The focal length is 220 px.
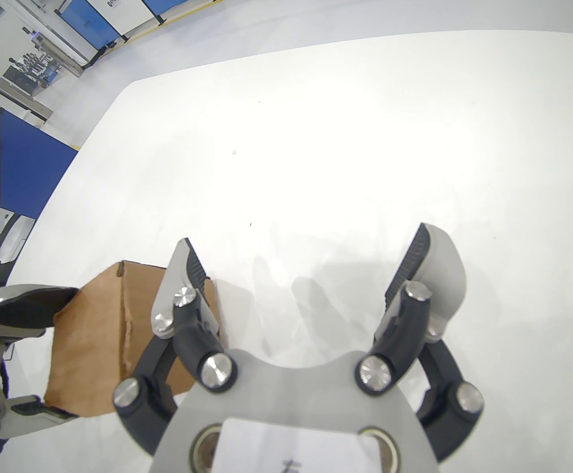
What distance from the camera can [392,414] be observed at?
2.01 inches

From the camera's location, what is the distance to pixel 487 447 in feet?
0.341

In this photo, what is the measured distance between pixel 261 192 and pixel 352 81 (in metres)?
0.162

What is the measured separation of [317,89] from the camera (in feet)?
0.825

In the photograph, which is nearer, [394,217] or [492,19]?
[394,217]

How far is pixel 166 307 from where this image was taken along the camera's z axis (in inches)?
3.14

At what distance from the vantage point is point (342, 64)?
0.253m

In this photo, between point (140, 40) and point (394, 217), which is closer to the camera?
point (394, 217)

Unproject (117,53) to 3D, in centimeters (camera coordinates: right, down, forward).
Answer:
(-346.9, -333.9, 366.2)

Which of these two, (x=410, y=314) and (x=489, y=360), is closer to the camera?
(x=410, y=314)

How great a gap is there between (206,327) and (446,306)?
0.282 feet

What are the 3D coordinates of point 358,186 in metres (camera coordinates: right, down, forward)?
(0.055, -0.036, 0.187)

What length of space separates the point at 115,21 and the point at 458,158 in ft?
20.679

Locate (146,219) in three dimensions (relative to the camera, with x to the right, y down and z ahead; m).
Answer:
(-0.203, -0.012, 0.279)

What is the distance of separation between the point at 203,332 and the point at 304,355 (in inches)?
4.25

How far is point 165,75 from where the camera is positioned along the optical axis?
17.57 inches

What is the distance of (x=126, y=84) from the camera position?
267.0 centimetres

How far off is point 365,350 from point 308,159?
17.2 centimetres

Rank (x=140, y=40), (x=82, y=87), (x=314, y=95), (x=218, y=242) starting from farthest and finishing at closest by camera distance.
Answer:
(x=82, y=87) > (x=140, y=40) > (x=314, y=95) > (x=218, y=242)

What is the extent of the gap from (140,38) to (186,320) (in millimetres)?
5467

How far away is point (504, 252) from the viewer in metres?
0.135

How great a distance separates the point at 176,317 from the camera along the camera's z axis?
7.5 centimetres

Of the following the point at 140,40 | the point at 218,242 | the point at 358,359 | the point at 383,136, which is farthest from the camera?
the point at 140,40
